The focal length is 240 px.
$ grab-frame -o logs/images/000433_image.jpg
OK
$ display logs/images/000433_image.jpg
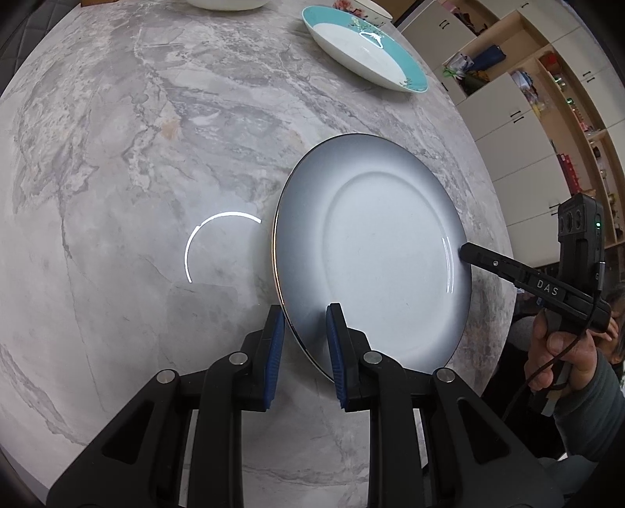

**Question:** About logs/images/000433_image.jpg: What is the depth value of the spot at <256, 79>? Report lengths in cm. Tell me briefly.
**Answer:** 17.7 centimetres from the camera.

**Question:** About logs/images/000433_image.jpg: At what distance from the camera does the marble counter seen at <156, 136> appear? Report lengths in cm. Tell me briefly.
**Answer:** 13.3 centimetres, roughly.

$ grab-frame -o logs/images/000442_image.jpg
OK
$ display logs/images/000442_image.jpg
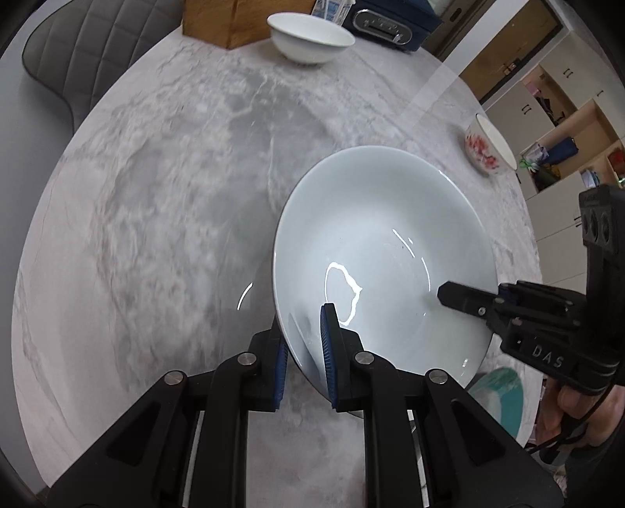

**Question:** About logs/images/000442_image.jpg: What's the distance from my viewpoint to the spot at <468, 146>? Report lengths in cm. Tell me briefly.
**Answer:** 30.4 centimetres.

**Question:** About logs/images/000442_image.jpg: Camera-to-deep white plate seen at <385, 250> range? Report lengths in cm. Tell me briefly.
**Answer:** Looks like 17.6 centimetres.

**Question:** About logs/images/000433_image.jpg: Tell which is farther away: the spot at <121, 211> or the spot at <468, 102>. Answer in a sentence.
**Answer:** My answer is the spot at <468, 102>.

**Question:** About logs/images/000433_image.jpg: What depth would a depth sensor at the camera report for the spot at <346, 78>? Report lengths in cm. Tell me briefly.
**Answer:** 22.9 centimetres from the camera.

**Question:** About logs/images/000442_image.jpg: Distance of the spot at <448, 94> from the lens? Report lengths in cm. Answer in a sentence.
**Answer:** It's 41.0 centimetres away.

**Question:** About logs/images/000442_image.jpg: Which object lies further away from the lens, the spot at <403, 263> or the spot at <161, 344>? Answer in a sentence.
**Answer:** The spot at <403, 263> is farther.

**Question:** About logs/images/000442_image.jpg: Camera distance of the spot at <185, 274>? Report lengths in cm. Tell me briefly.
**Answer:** About 15.3 centimetres.

